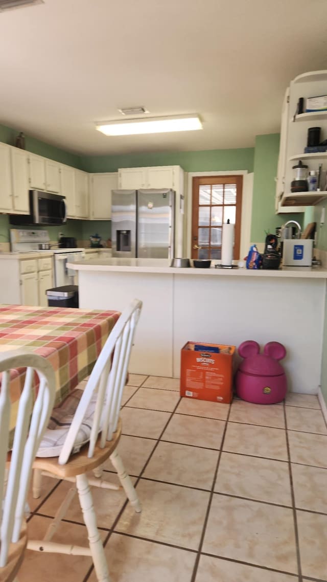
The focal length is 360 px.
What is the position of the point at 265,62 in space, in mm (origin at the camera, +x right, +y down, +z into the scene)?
(790, -1764, 2746)

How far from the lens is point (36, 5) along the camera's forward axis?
2.10 m

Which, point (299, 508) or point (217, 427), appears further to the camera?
point (217, 427)

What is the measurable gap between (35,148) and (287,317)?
4.25 m

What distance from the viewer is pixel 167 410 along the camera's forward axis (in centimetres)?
227

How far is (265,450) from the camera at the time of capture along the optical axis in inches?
72.9

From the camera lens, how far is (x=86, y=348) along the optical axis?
1326 mm

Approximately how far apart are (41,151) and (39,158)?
1.75ft

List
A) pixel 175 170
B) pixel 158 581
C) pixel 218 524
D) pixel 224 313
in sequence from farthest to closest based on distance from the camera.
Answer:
pixel 175 170 → pixel 224 313 → pixel 218 524 → pixel 158 581

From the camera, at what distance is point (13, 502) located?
740 millimetres

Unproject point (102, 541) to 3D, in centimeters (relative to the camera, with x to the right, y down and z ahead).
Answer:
(-22, 91, 130)

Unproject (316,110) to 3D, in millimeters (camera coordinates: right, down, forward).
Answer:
(1001, -1178, 2328)

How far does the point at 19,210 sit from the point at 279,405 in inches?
145

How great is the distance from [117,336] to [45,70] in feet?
9.24

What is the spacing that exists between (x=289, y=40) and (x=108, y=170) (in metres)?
4.04

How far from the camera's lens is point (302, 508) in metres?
1.45

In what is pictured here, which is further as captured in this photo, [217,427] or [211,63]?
[211,63]

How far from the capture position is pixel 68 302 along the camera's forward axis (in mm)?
3246

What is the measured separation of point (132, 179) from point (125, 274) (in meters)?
3.09

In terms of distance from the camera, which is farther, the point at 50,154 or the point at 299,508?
the point at 50,154

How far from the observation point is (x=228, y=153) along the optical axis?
547 cm

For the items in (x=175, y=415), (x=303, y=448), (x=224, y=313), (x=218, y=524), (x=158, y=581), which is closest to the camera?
(x=158, y=581)

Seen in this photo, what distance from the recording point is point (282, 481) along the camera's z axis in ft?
5.30
